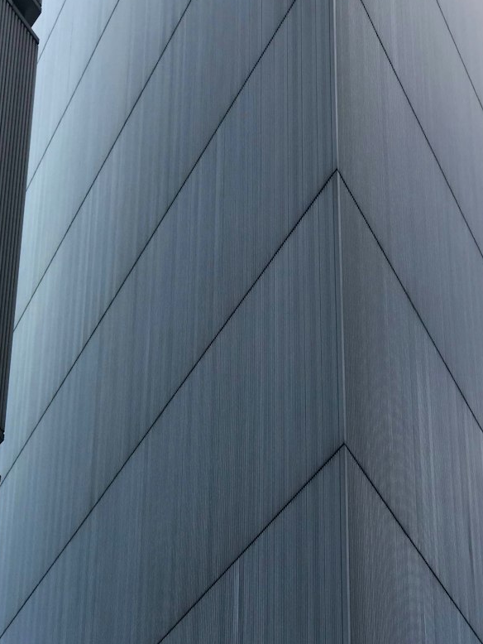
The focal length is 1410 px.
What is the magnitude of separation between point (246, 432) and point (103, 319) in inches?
197

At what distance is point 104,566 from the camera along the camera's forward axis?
559 inches

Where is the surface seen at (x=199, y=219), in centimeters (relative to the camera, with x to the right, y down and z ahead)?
(-42, -102, 1414)

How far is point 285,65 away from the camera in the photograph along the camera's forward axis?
13232mm

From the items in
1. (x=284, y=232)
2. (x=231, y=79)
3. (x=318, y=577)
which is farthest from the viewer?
(x=231, y=79)

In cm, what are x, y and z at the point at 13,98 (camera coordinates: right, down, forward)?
(-217, -212, 1352)

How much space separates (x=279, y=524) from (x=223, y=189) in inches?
162

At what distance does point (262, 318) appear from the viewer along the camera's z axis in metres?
12.1

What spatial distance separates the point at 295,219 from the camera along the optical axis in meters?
12.1

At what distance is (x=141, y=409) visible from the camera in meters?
14.5

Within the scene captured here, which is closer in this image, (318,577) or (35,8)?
(318,577)

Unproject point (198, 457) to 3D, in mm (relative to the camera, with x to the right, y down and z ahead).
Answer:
(-389, 1212, 12593)

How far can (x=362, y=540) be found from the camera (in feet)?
33.1

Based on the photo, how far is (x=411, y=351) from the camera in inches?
482

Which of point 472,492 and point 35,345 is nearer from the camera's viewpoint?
point 472,492

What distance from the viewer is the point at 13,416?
19.1 meters

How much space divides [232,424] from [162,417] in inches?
74.4

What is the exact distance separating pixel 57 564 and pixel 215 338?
4.22m

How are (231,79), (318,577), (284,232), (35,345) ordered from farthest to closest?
(35,345)
(231,79)
(284,232)
(318,577)

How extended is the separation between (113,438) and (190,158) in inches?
121

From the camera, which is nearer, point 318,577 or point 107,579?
point 318,577

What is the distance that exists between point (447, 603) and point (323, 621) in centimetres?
195

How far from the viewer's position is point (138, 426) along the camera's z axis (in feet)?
47.3
